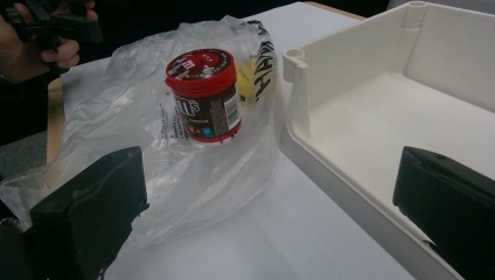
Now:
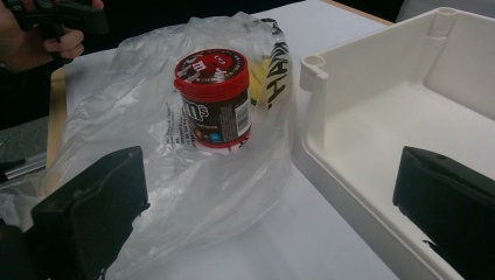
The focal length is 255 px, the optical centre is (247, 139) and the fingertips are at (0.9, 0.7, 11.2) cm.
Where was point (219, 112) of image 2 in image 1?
[209, 107]
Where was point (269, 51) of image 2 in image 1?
[255, 51]
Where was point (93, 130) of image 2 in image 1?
[91, 128]
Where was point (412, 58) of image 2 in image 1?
[390, 50]
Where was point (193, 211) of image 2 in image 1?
[187, 195]
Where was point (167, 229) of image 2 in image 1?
[163, 213]
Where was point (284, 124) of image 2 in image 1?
[269, 111]
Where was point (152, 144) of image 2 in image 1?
[147, 139]
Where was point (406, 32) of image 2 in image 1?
[381, 24]
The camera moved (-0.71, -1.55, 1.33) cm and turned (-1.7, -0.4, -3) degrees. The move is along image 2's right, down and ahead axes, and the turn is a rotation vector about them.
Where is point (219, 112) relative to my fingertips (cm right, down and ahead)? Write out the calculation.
In image 1: (209, 107)
Lens distortion: small
Corrected for the turn = (209, 107) rotated by (1.7, 0.4, 3) degrees = (213, 97)
Parallax in y = 97 - 112 = -15 px
Pixels from centre = 97 - 139 = -42 px
Depth = (focal length * move down - pixels from centre * move ahead) / parallax = (255 * (-1.55) - (-42) * 1.33) / (-15) = (-395.25 - (-55.86)) / (-15) = -339.39 / (-15) = 22.6 cm
Right of the camera = (x - centre x) * depth / focal length = (219 - 247) * 22.6 / 255 = -2.5 cm
Down from the camera = (y - centre y) * depth / focal length = (112 - 139) * 22.6 / 255 = -2.4 cm
Offset = (right, down, depth) - fingertips = (-2.5, -2.4, 22.6) - (0.9, 0.7, 11.2) = (-3.4, -3.1, 11.4) cm
Would closing now pinch that exact spot? no
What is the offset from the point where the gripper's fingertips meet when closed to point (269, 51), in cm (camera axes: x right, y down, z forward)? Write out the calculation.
In image 1: (255, 51)
Lens distortion: small
Corrected for the turn = (255, 51) rotated by (1.7, 0.4, 3) degrees = (262, 43)
Parallax in y = 43 - 51 = -8 px, too small to triangulate
Estimated depth: about 32.3 cm
Right of the camera = (x - centre x) * depth / focal length = (269 - 247) * 32.3 / 255 = 2.8 cm
Down from the camera = (y - centre y) * depth / focal length = (51 - 139) * 32.3 / 255 = -11.1 cm
Offset = (right, down, depth) - fingertips = (2.8, -11.1, 32.3) - (0.9, 0.7, 11.2) = (1.9, -11.8, 21.1) cm
Would closing now pinch that exact spot? no
